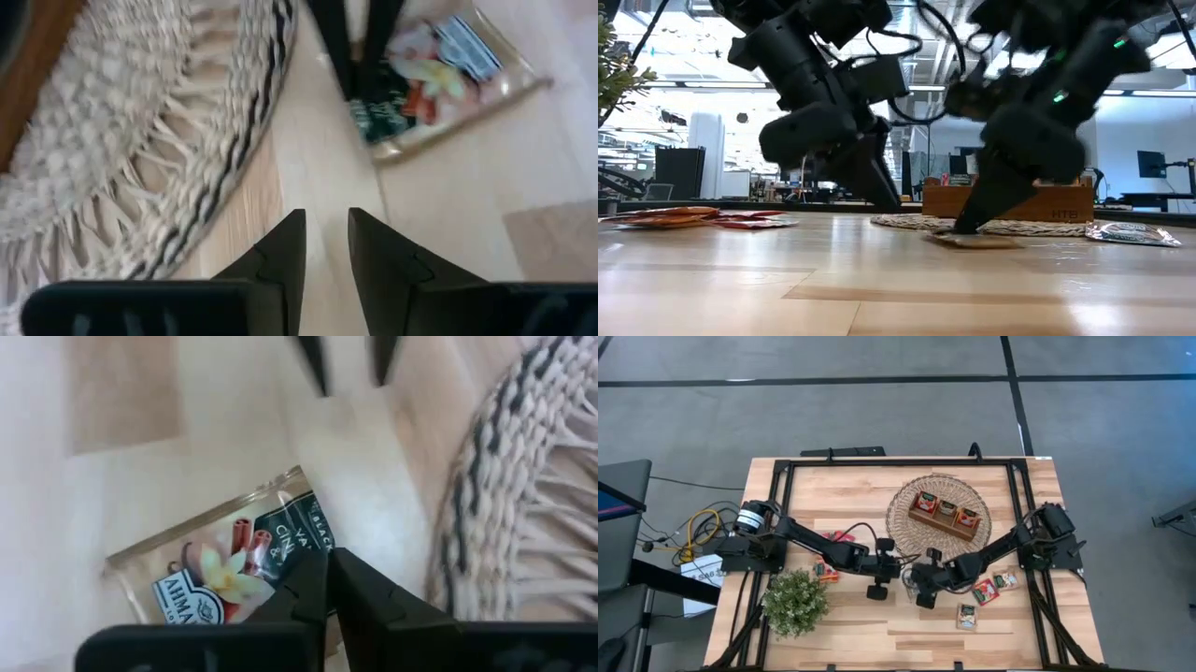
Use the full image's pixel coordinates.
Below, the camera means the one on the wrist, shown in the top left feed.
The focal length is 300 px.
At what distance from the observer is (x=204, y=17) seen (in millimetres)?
175

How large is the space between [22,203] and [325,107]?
18.0 cm

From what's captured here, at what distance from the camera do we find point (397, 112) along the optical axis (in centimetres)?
13.3

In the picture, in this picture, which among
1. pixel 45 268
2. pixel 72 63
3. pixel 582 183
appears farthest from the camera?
pixel 72 63

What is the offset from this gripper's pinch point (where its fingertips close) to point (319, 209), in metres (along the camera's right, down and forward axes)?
(-0.002, -0.002, 0.025)

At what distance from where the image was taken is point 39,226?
164 millimetres

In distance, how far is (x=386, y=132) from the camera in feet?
0.433

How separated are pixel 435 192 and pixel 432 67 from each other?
0.056 meters

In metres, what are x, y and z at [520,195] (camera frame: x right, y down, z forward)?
(0.086, 0.010, 0.117)

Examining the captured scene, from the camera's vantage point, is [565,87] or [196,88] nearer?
[565,87]

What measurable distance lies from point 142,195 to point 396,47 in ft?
0.473

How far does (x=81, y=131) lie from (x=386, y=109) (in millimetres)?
170

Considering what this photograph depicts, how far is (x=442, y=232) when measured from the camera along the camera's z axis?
0.120 meters

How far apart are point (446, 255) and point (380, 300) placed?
0.058m

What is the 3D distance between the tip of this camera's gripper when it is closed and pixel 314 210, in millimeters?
26

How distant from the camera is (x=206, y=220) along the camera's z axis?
143 mm

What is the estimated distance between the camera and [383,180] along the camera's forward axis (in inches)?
5.17

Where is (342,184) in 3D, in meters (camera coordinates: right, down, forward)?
(0.019, 0.006, 0.135)

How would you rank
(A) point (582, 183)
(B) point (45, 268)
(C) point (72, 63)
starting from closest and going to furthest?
(A) point (582, 183) < (B) point (45, 268) < (C) point (72, 63)

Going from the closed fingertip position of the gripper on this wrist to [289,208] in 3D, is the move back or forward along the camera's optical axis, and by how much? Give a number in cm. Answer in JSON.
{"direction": "forward", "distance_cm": 2.9}

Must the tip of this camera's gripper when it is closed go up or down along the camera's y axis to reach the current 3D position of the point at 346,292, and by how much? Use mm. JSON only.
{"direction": "down", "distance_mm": 30}

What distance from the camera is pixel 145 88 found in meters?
0.171

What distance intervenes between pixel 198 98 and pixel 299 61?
0.189ft

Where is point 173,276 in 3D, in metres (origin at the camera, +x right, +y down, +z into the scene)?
(-0.061, 0.050, 0.143)

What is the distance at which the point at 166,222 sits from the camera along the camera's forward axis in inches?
5.71
